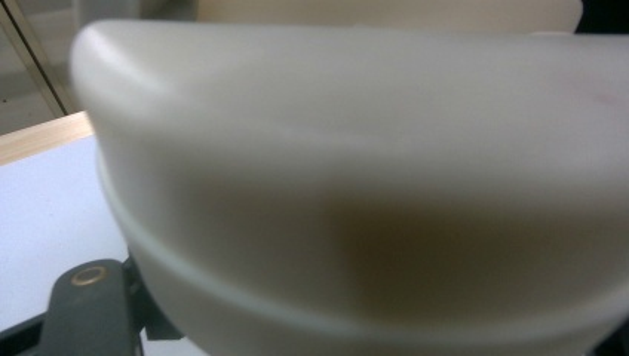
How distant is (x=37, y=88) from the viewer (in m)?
1.051

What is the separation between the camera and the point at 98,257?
6.14 inches

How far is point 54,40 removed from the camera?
40.87 inches

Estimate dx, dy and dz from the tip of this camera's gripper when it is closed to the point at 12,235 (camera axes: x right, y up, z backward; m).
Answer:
(-0.167, -0.022, -0.053)

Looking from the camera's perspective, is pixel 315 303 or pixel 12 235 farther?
pixel 12 235

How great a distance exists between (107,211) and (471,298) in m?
0.193

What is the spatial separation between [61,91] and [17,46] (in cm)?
16.6

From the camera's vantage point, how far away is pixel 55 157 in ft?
0.718

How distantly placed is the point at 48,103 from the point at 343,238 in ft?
4.611

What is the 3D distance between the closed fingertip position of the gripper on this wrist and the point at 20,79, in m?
1.337

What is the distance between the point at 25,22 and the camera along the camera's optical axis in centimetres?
97.0

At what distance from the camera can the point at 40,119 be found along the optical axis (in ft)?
3.586

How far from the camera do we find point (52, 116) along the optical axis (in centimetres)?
111.3

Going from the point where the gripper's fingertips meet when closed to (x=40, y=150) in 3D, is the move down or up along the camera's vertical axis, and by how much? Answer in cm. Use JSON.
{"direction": "up", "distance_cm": 3.1}

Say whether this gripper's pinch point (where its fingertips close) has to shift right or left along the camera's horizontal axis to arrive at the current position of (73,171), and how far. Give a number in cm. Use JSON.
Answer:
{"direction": "left", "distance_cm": 16.7}

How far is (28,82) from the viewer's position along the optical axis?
102.8cm

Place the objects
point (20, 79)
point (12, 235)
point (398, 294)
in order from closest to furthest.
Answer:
point (398, 294) → point (12, 235) → point (20, 79)

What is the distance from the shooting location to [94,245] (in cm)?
16.1

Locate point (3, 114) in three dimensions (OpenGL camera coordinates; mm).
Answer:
(-982, 200, -1011)

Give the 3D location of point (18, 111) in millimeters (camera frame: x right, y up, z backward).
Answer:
(-961, 215, -1037)

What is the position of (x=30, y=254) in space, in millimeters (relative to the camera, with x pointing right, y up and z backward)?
(-140, -37, -157)

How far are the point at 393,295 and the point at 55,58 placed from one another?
1.396m

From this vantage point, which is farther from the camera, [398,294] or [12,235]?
[12,235]

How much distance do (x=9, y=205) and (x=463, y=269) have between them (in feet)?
0.784

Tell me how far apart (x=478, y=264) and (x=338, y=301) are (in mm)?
22

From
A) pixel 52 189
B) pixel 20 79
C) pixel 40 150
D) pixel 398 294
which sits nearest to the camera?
pixel 398 294

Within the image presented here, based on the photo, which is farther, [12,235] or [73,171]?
[73,171]
